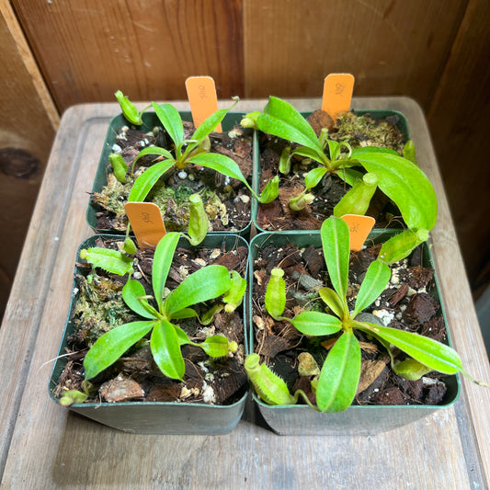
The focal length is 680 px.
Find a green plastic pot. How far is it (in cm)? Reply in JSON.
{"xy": [353, 413], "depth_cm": 27.4}
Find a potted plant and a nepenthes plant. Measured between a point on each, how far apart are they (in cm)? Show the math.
Potted plant: at (345, 335), depth ≈ 27.8 cm
Nepenthes plant: at (344, 333), depth ≈ 28.0 cm
Offset across the image ≈ 0.1 cm
Depth offset = 28.0 - 27.8 = 0.2 cm
Distance = √(offset across the image² + depth offset²) = √(0.1² + 0.2²) = 0.2 cm
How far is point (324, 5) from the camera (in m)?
0.368
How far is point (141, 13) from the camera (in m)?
0.368
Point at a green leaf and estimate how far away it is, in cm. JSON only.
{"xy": [418, 347], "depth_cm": 26.9}
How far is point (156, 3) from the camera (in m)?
0.364
